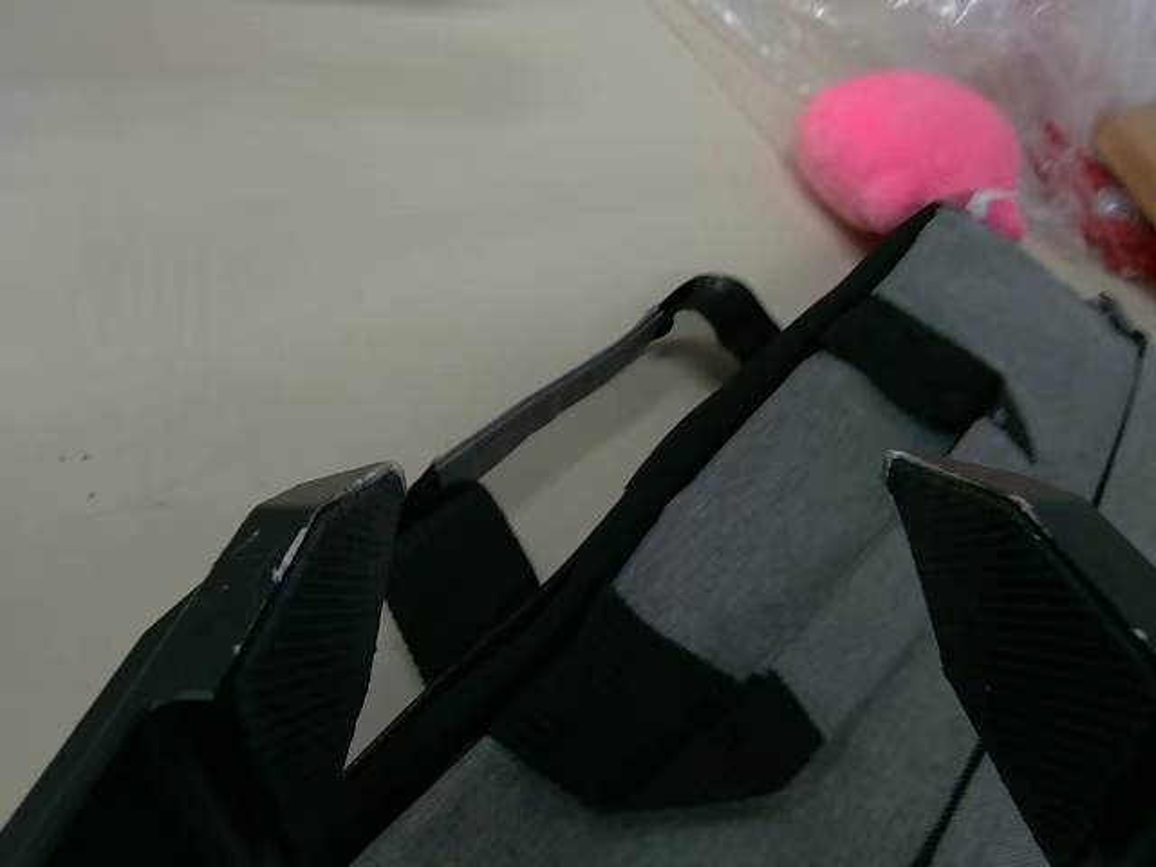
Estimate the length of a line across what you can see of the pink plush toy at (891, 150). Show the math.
Real size ≈ 9.4 cm
Opposite edges: (796, 147), (1020, 156)
Apparent size = √((1020 - 796)² + (156 - 147)²) = 224 px
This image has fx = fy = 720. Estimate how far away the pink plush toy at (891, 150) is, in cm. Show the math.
Depth = focal length × real size / apparent size = 720 × 9.4 / 224 = 30.2 cm
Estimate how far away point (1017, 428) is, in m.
0.206
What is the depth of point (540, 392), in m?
0.205
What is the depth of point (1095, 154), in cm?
37.1
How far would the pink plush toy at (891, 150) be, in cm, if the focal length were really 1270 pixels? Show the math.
Depth = focal length × real size / apparent size = 1270 × 9.4 / 224 = 53.3 cm
